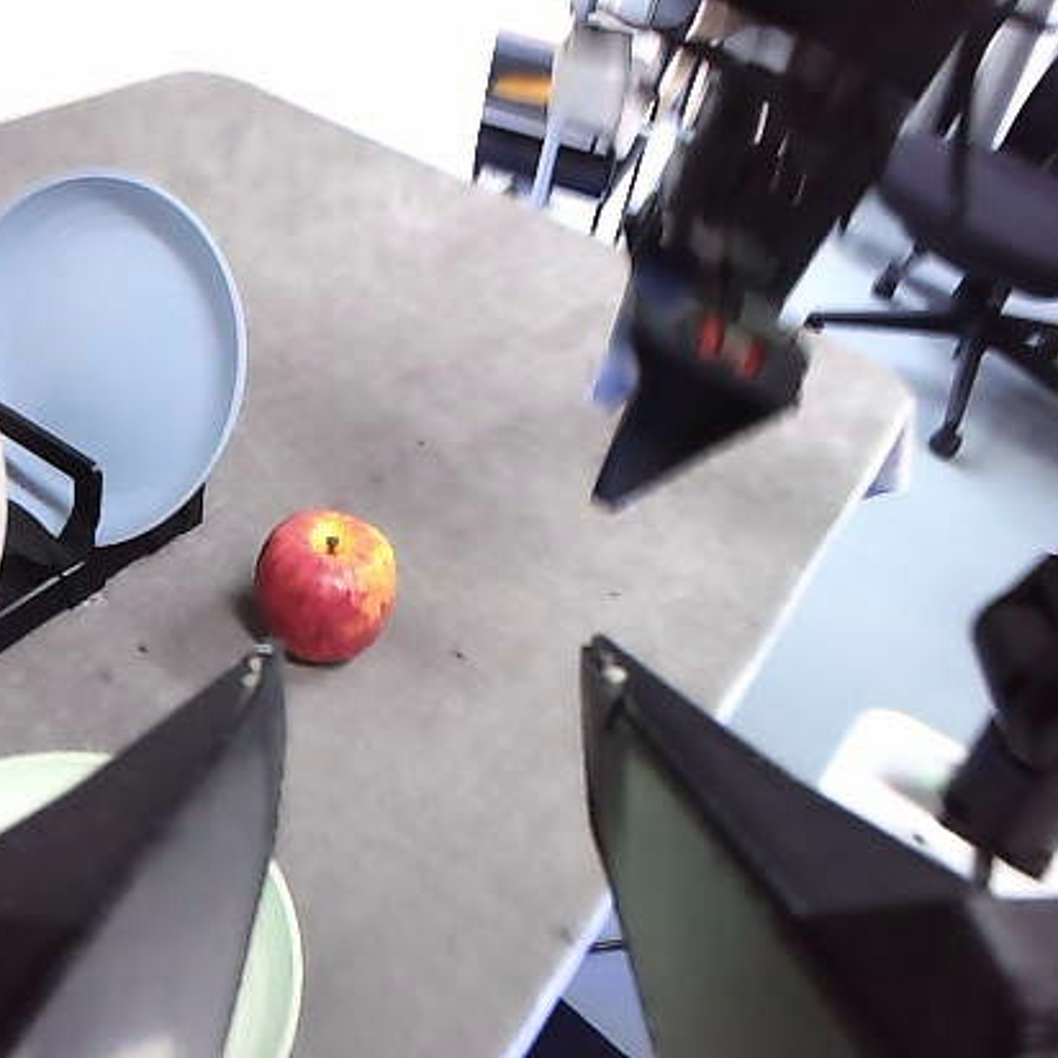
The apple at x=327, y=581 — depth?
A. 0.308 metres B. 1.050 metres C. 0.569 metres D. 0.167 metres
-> C
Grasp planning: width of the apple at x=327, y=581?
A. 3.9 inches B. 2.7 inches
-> B
